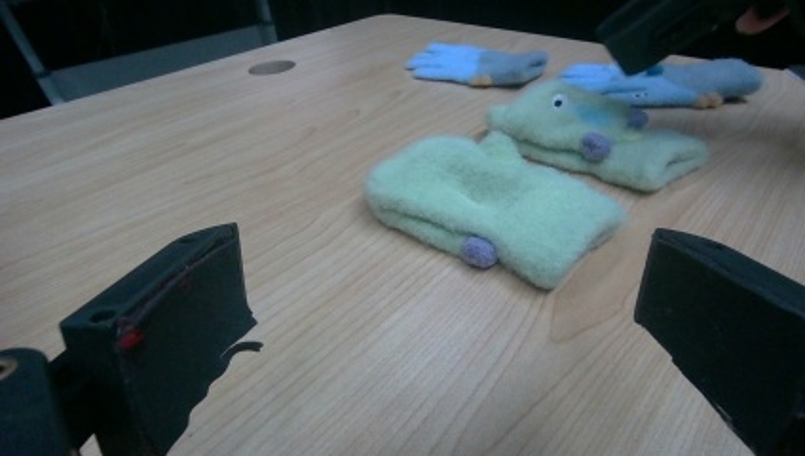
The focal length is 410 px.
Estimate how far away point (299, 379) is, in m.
0.14
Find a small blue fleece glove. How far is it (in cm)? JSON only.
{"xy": [462, 63], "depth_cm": 37.9}
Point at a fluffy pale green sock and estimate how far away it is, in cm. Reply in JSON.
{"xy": [456, 190], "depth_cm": 19.8}
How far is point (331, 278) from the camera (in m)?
0.18
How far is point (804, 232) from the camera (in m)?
0.19
